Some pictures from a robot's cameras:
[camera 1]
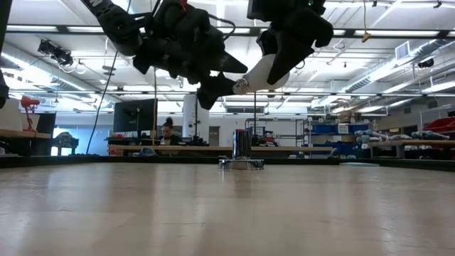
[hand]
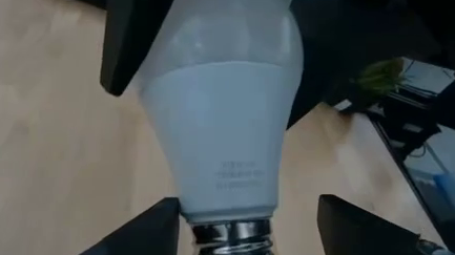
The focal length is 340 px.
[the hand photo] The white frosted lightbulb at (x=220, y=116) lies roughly 0.03 m from the fingertips.
